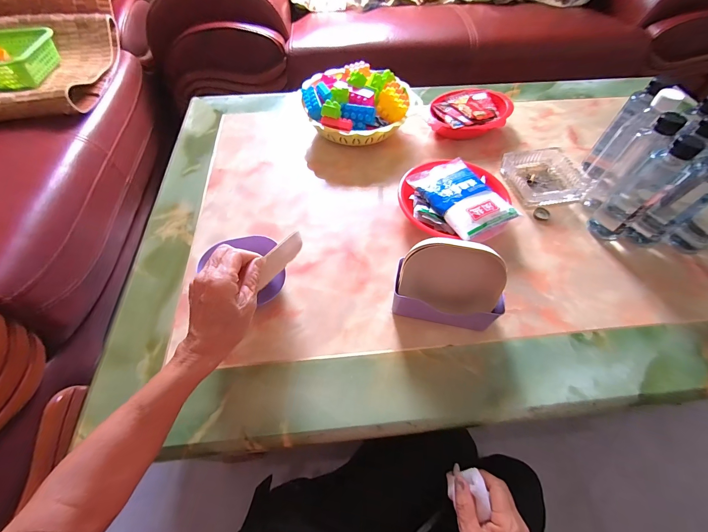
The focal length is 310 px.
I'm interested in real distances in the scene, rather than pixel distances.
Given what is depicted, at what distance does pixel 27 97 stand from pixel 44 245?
439 mm

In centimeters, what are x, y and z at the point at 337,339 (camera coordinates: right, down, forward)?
(-2.4, 10.6, 44.2)

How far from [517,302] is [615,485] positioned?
2.551 feet

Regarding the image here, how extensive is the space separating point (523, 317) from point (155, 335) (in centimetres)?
53.7

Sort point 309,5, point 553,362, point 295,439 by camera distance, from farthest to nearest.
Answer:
point 309,5, point 553,362, point 295,439

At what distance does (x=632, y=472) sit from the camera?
0.787 meters

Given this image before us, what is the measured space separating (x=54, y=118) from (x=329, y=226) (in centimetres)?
87.7

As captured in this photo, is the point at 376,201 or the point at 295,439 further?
the point at 376,201

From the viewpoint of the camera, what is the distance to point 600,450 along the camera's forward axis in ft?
2.794

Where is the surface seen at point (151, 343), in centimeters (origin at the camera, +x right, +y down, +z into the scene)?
(-28.6, 11.0, 43.9)

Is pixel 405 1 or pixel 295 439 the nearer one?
pixel 295 439

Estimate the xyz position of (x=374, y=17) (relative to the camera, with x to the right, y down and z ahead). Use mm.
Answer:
(81, -985, 1238)

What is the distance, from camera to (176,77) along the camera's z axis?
1.118m

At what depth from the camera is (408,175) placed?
1.851 feet

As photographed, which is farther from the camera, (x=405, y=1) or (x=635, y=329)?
(x=405, y=1)

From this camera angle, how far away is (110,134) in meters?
0.927

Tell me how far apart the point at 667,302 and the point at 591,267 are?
0.381 ft

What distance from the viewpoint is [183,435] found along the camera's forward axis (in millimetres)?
374

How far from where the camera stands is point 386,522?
403 mm

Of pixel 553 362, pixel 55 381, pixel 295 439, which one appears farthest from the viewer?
pixel 55 381

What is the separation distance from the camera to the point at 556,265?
0.502 m

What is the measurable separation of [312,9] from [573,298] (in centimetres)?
144.4

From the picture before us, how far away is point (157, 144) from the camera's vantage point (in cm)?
112.9
